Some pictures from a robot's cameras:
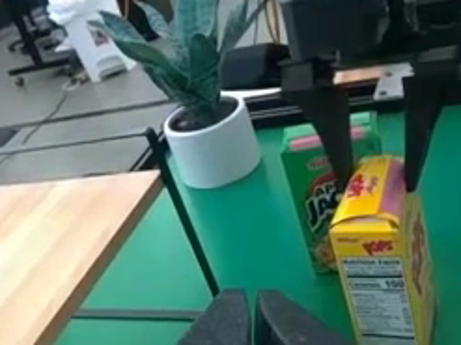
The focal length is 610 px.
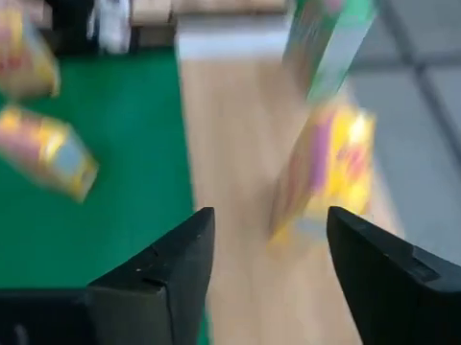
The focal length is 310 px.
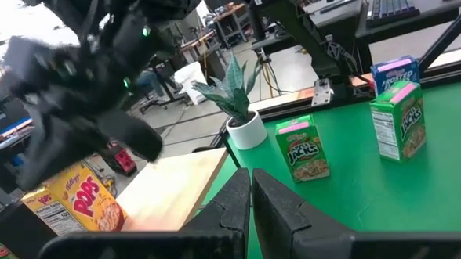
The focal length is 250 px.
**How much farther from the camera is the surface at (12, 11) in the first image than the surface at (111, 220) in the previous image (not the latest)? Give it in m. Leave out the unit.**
4.18

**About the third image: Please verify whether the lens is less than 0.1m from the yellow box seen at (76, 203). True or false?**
False.

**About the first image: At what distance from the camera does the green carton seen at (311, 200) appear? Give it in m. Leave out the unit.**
0.48

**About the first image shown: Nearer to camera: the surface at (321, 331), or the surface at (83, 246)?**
surface at (321, 331)

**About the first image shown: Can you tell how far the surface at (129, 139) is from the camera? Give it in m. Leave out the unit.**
3.30

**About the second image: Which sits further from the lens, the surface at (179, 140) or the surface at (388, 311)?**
surface at (179, 140)

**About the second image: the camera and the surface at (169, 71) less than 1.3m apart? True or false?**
True.

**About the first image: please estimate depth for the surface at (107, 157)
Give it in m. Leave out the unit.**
3.16

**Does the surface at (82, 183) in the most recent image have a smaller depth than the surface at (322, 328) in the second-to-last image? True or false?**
False.

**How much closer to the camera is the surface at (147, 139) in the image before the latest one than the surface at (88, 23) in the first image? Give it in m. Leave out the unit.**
3.45

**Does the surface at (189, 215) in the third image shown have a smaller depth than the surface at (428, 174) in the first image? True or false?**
True.

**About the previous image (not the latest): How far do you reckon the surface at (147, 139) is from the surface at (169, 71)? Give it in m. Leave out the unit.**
0.14

